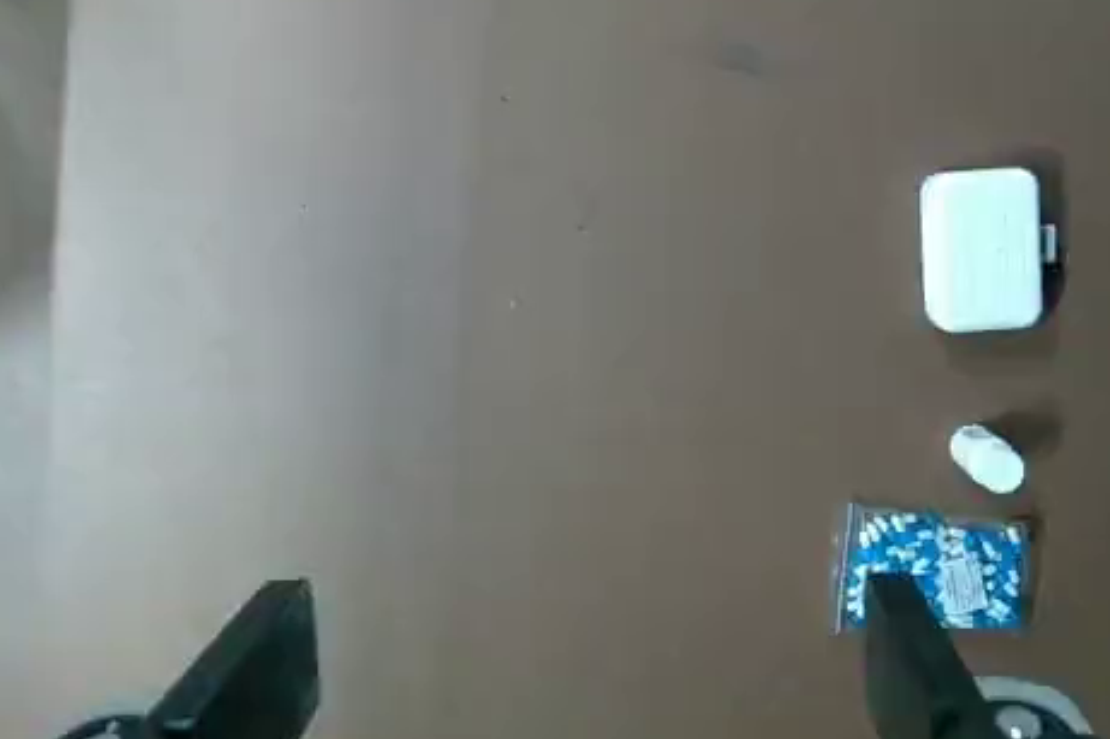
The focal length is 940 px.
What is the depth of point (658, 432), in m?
0.664
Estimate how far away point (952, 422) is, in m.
0.668
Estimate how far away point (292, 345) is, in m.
0.651
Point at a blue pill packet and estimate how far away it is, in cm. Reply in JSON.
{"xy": [969, 566], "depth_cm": 66.9}
